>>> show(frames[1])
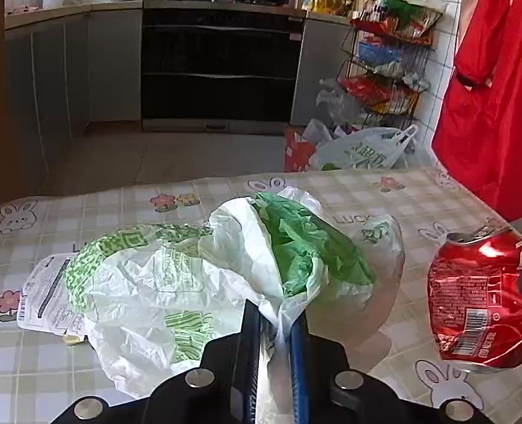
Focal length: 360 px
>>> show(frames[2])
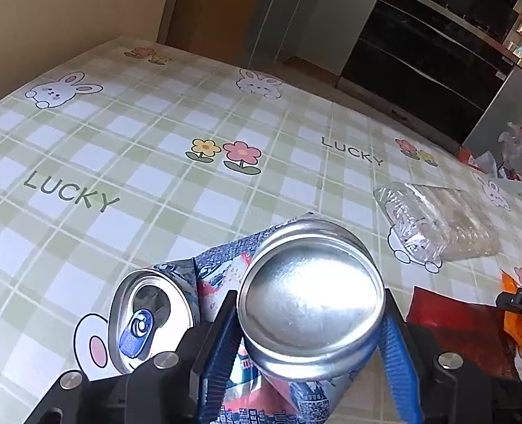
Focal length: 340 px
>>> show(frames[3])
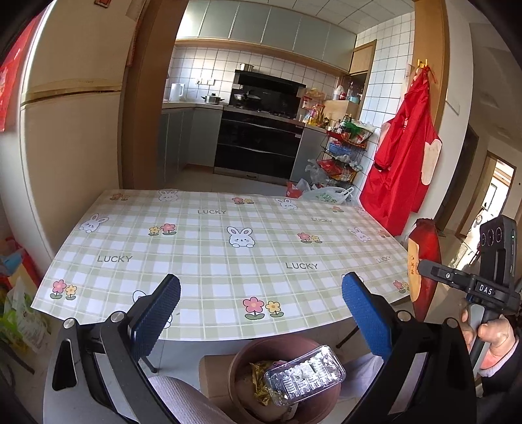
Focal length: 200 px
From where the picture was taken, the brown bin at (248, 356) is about 400 mm away.
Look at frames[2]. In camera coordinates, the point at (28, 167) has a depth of 248 mm.
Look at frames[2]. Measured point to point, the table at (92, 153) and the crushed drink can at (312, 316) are 268 mm apart.
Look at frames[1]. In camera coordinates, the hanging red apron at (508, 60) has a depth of 685 mm.
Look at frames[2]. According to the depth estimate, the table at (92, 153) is 284 mm from the camera.
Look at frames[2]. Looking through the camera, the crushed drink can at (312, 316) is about 101 mm away.
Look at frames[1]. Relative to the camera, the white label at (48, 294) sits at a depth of 345 mm.
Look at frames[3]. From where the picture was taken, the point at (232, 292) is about 384 mm away.
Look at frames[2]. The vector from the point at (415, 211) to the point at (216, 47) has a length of 707 mm.
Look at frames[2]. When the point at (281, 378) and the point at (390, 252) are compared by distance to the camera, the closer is the point at (281, 378).
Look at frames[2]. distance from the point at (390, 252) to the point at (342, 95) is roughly 1806 mm
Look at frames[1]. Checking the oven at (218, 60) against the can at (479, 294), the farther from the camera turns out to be the oven.
